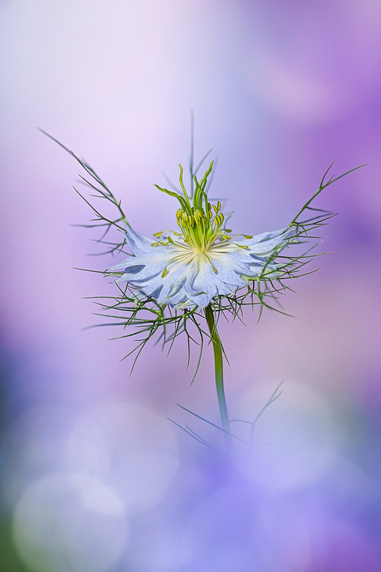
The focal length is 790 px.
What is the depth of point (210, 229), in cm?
18.2
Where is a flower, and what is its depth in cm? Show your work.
Position in the image: (197, 255)
Opposite edges: (108, 270), (288, 241)
Apparent span = sqrt((288 - 108)**2 + (270 - 241)**2) = 182 px
Actual span ~ 4.1 cm
Distance = focal length * actual span / apparent span = 790 * 4.1 / 182 = 17.8 cm
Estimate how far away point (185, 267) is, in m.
0.175
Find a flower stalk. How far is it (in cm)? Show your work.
Position in the image: (218, 376)
Opposite edges: (209, 305), (230, 453)
Apparent span = sqrt((230 - 209)**2 + (453 - 305)**2) = 149 px
Actual span ~ 3.2 cm
Distance = focal length * actual span / apparent span = 790 * 3.2 / 149 = 17.0 cm
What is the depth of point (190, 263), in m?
0.177
